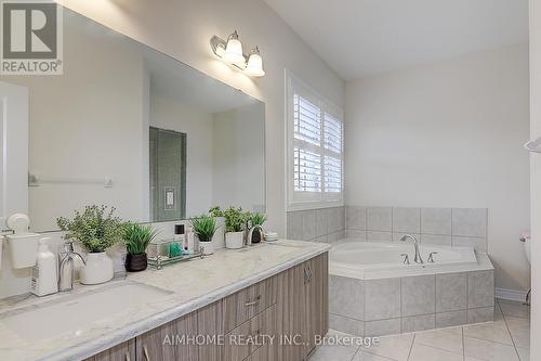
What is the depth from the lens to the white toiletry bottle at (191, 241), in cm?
167.5
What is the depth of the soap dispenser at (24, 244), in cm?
101.2
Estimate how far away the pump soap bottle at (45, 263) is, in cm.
104.9
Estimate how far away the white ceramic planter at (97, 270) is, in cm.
117.5
